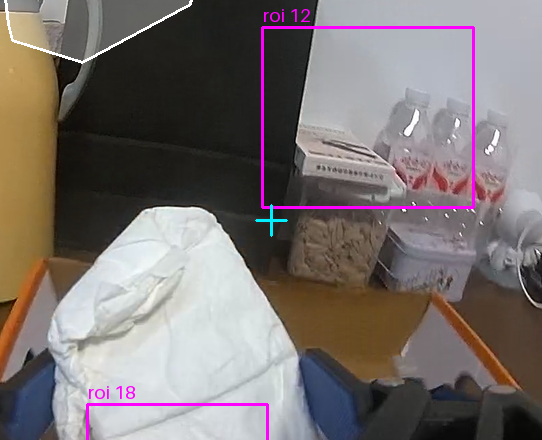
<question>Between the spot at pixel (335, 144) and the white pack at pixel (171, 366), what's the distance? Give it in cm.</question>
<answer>46.5 cm.</answer>
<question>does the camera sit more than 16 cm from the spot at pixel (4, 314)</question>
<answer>Yes.</answer>
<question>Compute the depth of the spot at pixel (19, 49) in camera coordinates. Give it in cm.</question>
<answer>35.7 cm.</answer>
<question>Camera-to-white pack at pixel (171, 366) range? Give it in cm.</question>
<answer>12.7 cm.</answer>
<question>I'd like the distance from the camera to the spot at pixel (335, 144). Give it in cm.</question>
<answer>56.5 cm.</answer>
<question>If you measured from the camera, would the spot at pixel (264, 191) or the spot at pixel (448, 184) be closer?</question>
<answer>The spot at pixel (264, 191).</answer>
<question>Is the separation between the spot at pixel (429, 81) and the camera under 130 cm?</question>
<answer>Yes.</answer>
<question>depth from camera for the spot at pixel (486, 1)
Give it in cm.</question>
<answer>61.5 cm.</answer>
